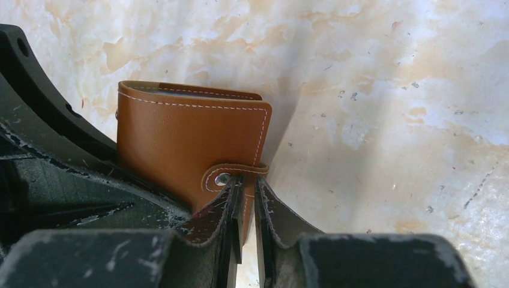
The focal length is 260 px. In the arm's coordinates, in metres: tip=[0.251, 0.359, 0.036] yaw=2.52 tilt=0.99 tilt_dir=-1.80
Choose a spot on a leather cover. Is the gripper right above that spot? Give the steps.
Leather cover: pixel (191, 133)
Spot straight below the gripper: (247, 181)
Offset right in the image ≈ -0.012 m
Offset up in the image ≈ 0.026 m
Image right, in the arm's axes = (cos(yaw), sin(yaw)) = (cos(2.52), sin(2.52)) = (-0.813, 0.582)
Image up, in the arm's axes = (-sin(yaw), cos(yaw)) = (-0.582, -0.813)
Move = offset right * image right + offset up * image up = -0.012 * (-0.813, 0.582) + 0.026 * (-0.582, -0.813) = (-0.005, -0.028) m
Goal = tip + move = (0.251, 0.359) + (-0.005, -0.028) = (0.246, 0.331) m
Distance to move = sqrt((-0.005)^2 + (-0.028)^2) = 0.028 m
Lined up (within 0.02 m)? 0.028 >= 0.02, so no
